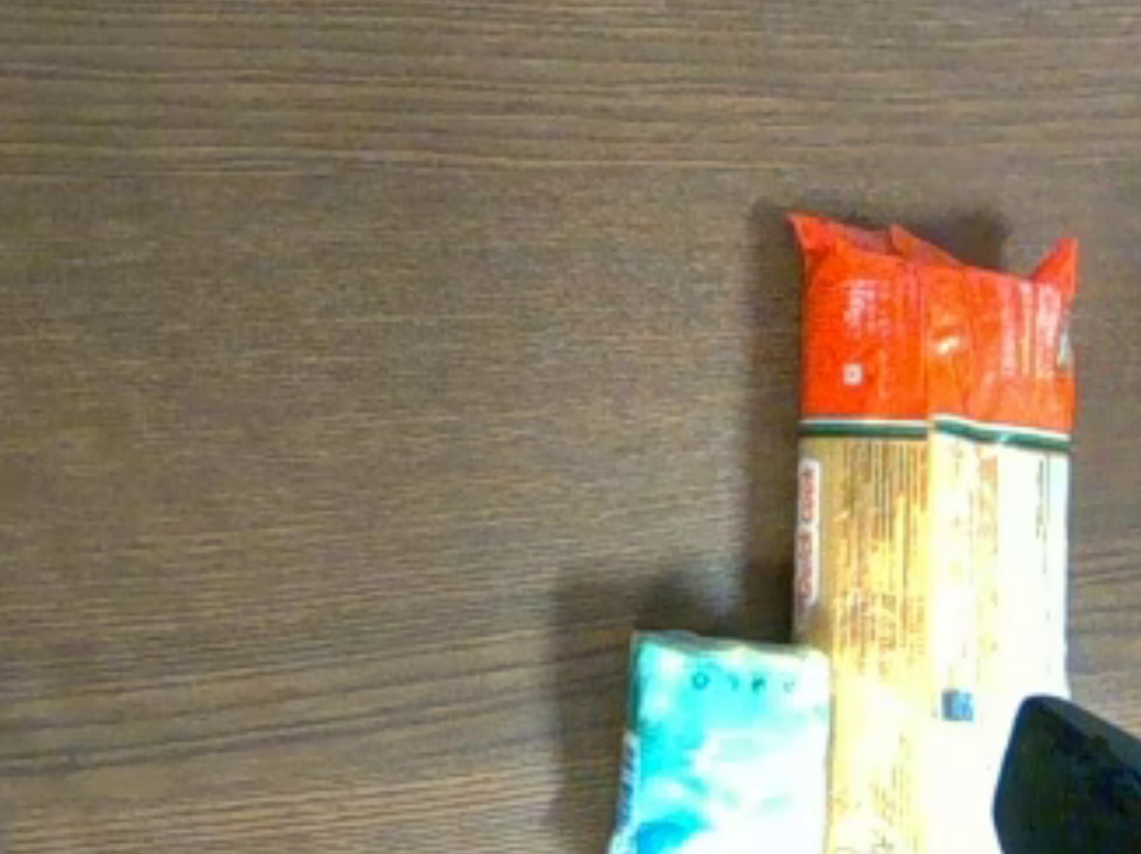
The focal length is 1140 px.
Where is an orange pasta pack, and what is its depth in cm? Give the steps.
Location: (939, 344)
Opposite edges: (797, 605), (1063, 609)
Size in pixels = sqrt((1063 - 797)**2 + (609 - 605)**2) = 266 px
Real size ~ 7.6 cm
Distance = focal length * real size / size in pixels = 1140 * 7.6 / 266 = 32.6 cm
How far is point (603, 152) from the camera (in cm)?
35.9
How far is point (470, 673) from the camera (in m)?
0.333
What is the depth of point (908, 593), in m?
0.324
